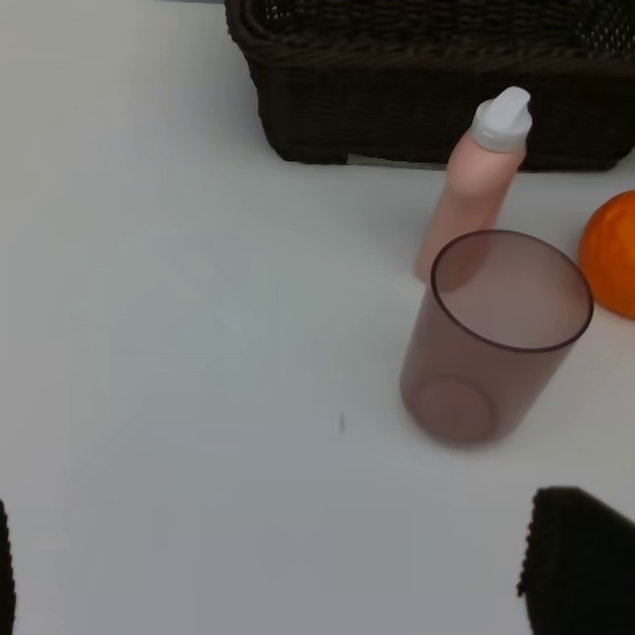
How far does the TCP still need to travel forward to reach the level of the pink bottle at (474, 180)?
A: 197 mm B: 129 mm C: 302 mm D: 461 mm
C
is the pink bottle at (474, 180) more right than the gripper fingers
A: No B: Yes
B
